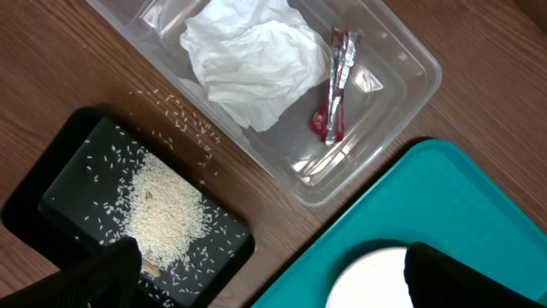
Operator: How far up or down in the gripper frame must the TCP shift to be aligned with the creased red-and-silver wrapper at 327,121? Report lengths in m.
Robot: Move 0.034 meters down.
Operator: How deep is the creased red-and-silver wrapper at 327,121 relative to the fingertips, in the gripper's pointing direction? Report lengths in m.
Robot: Approximately 0.237 meters.
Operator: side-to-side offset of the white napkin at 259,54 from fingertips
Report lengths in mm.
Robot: My estimate is 18 millimeters to the left.
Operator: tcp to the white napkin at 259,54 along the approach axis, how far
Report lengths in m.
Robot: About 0.265 meters.
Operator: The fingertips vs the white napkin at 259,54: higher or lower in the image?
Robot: The fingertips are lower in the image.
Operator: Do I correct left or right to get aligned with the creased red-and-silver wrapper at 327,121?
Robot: right
